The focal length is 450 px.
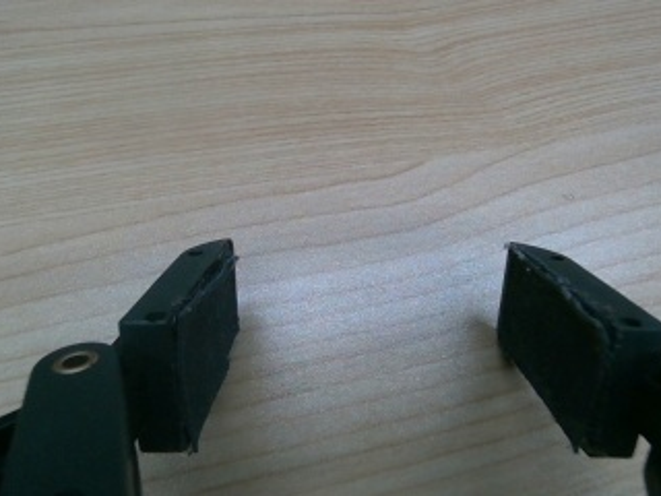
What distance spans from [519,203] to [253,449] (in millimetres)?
94

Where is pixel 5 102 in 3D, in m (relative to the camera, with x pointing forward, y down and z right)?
(0.144, -0.048, -0.106)

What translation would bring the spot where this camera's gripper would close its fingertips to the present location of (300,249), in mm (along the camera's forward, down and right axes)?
(5, -7, -17)

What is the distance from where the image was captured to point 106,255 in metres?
0.117

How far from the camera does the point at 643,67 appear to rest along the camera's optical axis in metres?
0.156

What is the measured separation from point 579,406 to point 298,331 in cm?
6.0

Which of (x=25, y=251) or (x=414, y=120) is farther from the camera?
(x=414, y=120)

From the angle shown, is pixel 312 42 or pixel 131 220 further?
pixel 312 42

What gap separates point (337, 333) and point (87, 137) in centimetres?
9.9

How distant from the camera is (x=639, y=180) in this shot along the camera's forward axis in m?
0.131

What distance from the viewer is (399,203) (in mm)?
126

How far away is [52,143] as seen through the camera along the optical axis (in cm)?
13.6

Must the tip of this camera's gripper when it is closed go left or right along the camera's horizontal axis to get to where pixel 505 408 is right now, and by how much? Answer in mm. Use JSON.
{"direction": "right", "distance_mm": 30}

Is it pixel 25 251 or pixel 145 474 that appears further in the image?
pixel 25 251

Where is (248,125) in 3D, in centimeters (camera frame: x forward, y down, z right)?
(14.0, -3.9, -2.6)

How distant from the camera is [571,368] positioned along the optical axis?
72 millimetres

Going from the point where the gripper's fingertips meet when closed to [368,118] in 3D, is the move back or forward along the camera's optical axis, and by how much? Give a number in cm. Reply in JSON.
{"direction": "forward", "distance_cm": 2.9}

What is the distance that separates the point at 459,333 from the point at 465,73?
9.4 centimetres

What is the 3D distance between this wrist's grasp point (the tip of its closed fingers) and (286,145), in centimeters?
5.0

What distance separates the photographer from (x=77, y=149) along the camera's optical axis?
0.135 metres

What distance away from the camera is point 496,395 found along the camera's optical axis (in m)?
0.100

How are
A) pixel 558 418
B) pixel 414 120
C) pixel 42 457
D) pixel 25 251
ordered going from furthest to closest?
pixel 414 120 > pixel 25 251 > pixel 558 418 > pixel 42 457

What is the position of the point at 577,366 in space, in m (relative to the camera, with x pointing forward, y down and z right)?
(0.070, 0.019, 0.039)

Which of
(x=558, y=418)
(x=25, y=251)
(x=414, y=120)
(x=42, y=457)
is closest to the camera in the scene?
(x=42, y=457)

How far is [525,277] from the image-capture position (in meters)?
0.084

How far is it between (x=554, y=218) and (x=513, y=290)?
4.7 cm

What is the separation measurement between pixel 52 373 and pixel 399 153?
0.105m
